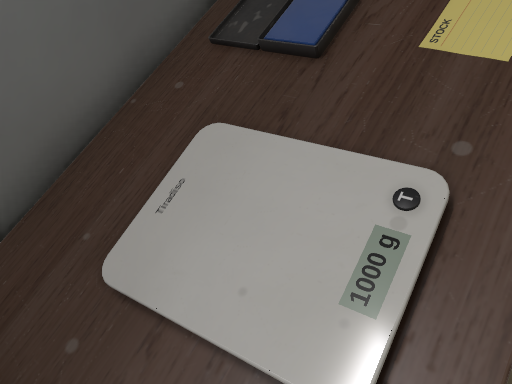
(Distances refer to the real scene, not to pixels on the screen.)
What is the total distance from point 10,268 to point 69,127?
0.155m

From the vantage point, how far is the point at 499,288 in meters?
0.264

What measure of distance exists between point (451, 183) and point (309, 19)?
23.9cm

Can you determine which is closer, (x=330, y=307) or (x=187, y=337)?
(x=330, y=307)

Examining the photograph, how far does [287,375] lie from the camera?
0.255 m

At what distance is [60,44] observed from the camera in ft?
1.419

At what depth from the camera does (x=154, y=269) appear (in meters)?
0.327

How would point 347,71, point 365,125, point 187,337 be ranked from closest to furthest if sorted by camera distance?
point 187,337 → point 365,125 → point 347,71

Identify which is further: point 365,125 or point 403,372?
point 365,125

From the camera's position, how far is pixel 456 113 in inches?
13.72

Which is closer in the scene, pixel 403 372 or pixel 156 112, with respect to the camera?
pixel 403 372

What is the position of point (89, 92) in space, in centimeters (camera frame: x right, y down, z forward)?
(-17.9, -10.7, 47.3)

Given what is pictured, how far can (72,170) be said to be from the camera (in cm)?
45.3

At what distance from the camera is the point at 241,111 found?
0.427 m

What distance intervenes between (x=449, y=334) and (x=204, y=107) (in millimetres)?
303

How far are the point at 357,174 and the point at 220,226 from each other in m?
0.108

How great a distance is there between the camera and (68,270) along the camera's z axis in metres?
0.376

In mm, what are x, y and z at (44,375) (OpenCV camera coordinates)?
(-155, 135, 324)

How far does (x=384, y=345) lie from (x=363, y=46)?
292 mm

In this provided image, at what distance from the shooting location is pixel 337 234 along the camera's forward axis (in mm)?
298

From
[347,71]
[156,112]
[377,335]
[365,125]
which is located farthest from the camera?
[156,112]

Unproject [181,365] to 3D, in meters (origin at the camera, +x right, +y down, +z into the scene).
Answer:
(-0.050, 0.117, 0.296)

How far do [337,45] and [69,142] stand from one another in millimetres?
297
